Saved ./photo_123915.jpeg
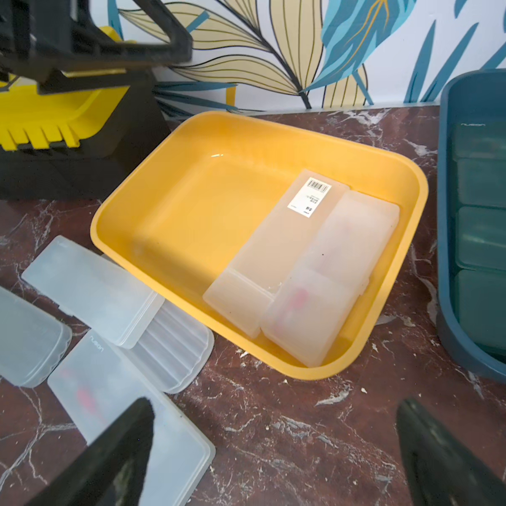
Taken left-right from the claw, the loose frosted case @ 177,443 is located 3.5 in to the left.
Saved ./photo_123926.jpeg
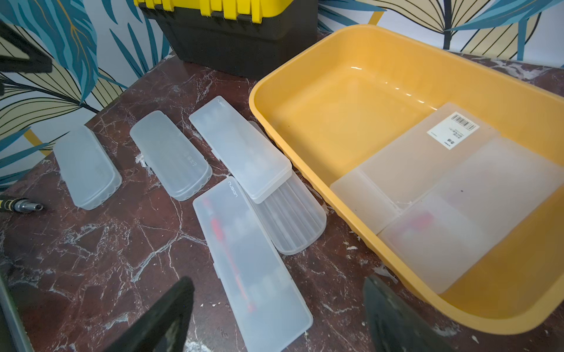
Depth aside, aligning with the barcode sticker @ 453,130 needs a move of 8.8 in to the right and 0.8 in up.
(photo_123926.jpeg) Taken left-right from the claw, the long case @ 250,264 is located 1.3 in to the left.
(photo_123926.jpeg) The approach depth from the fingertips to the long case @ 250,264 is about 4.0 in.
